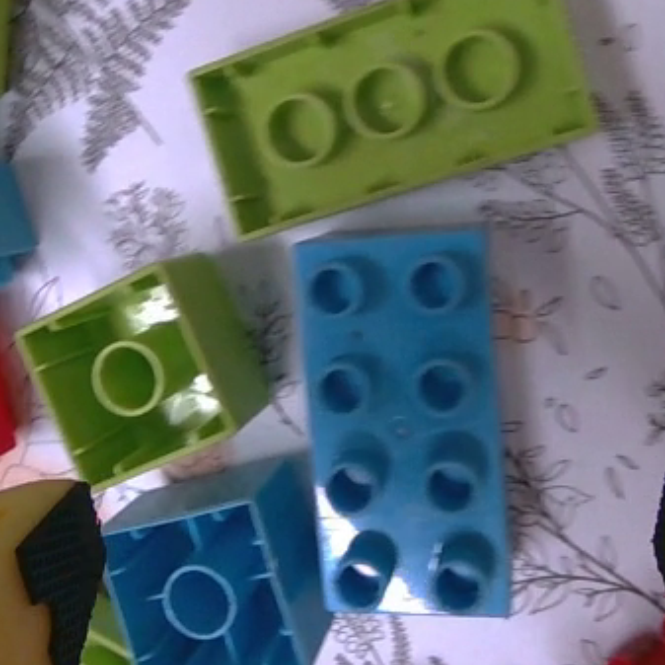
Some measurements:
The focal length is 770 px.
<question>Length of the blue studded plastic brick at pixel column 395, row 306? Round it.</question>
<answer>Measured along its longest side, the blue studded plastic brick at pixel column 395, row 306 is about 6 cm.</answer>
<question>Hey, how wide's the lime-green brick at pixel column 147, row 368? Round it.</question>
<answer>To fit around the lime-green brick at pixel column 147, row 368, the fingers should spread 4 cm.</answer>
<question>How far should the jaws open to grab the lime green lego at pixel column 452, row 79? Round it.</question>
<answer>To grasp the lime green lego at pixel column 452, row 79, the gripper must open about 3 cm.</answer>
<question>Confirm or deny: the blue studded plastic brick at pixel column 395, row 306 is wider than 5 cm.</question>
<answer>Nope.</answer>
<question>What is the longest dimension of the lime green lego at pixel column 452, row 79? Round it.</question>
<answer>End to end, the lime green lego at pixel column 452, row 79 spans about 6 cm.</answer>
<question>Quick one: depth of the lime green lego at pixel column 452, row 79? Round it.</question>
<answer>From where the picture was taken, the lime green lego at pixel column 452, row 79 is about 13 cm away.</answer>
